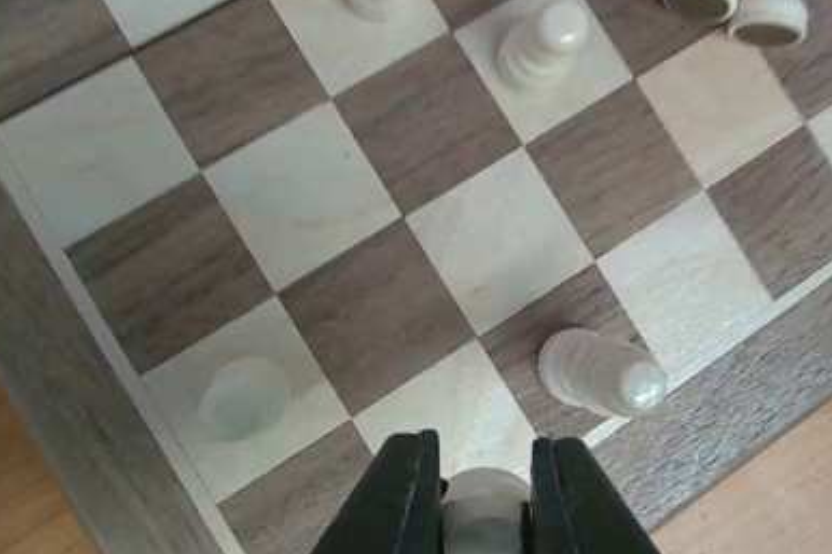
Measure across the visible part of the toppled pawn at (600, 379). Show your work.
Physical size: about 1.4 cm
Edge pixels: (591, 411), (614, 337)
Size in the image = sqrt((614 - 591)^2 + (411 - 337)^2) = 77 px
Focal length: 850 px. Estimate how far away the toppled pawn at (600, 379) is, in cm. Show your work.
Depth = focal length * physical size / size in the image = 850 * 1.4 / 77 = 15.5 cm
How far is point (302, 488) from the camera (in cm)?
16.8
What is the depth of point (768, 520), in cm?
20.7
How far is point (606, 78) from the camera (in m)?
0.191
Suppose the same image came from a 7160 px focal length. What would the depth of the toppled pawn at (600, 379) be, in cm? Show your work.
Depth = focal length * physical size / size in the image = 7160 * 1.4 / 77 = 130.2 cm
